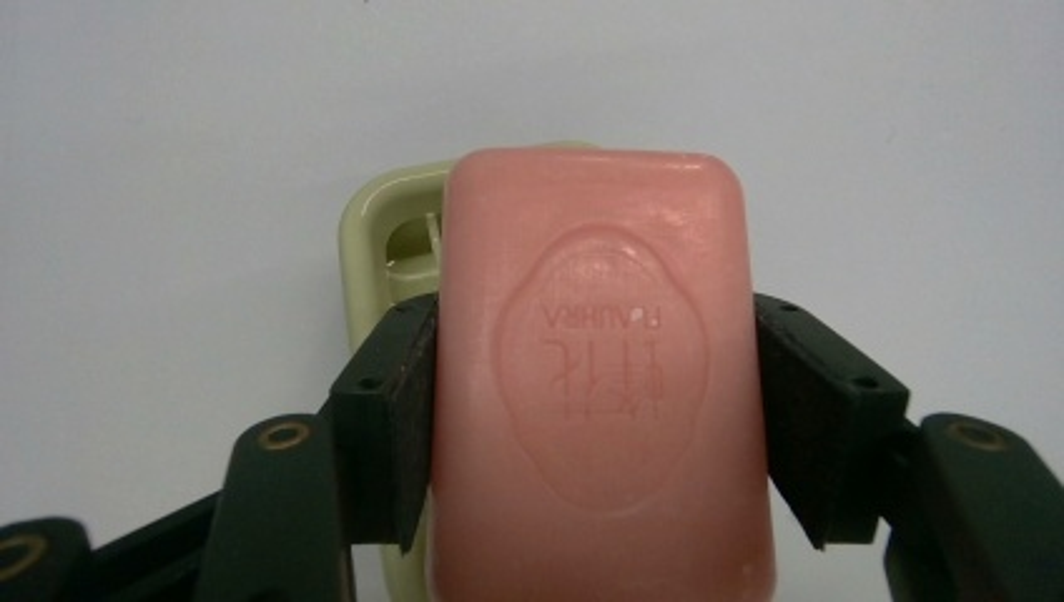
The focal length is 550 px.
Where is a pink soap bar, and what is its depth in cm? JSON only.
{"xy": [601, 482], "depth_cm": 7.3}
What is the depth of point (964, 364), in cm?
17.3
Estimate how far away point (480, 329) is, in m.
0.077
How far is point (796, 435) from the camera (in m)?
0.077
